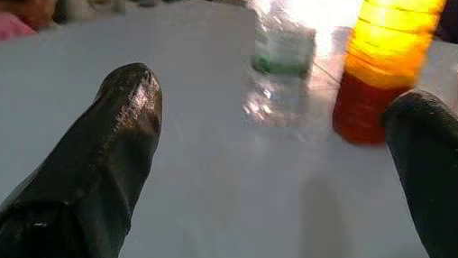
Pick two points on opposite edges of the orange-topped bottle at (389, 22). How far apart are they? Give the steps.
Real size: about 6.3 cm
Edges: (360, 13), (432, 37)
Apparent size = sqrt((432 - 360)^2 + (37 - 13)^2) = 76 px
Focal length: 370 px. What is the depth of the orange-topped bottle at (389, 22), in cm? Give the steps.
Distance = focal length * real size / apparent size = 370 * 6.3 / 76 = 30.7 cm
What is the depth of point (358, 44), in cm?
32.2
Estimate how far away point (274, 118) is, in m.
0.358
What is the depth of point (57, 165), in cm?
6.3
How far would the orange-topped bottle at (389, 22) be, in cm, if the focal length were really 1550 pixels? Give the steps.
Distance = focal length * real size / apparent size = 1550 * 6.3 / 76 = 128.5 cm
